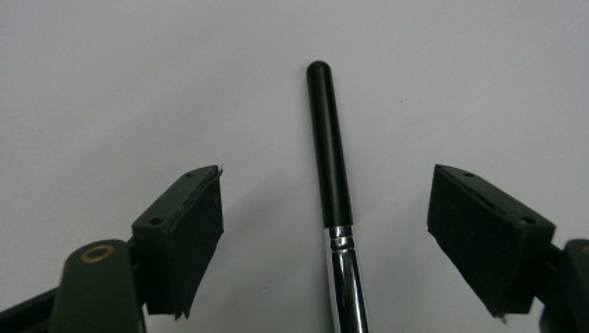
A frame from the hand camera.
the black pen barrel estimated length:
7.4 cm
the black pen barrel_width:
1.1 cm
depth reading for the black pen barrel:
13.3 cm
